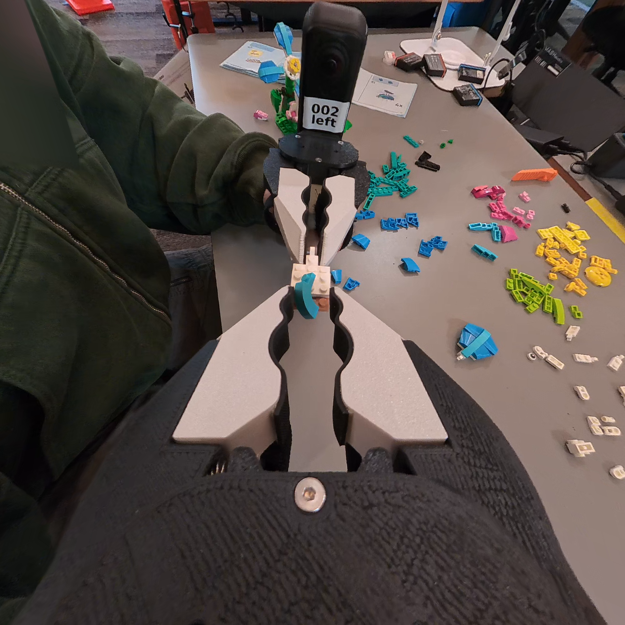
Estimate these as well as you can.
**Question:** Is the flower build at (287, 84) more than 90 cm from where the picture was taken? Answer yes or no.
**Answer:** No

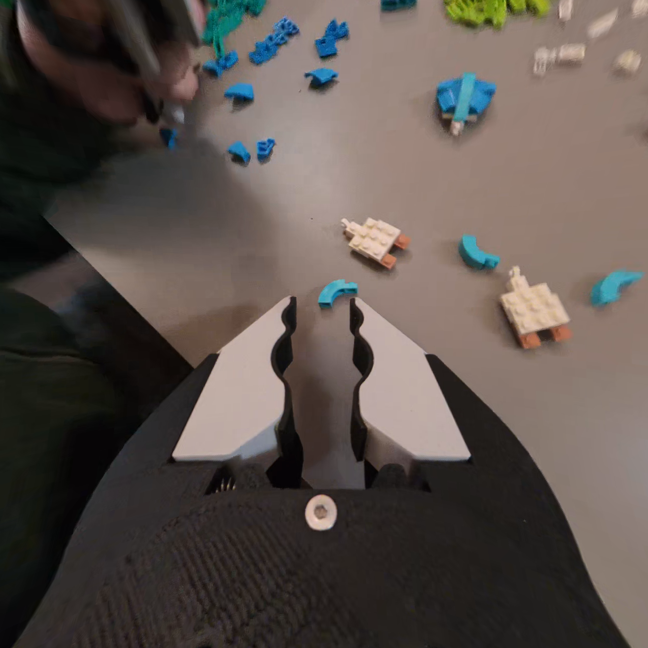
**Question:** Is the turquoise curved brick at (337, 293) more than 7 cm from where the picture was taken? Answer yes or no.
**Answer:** Yes

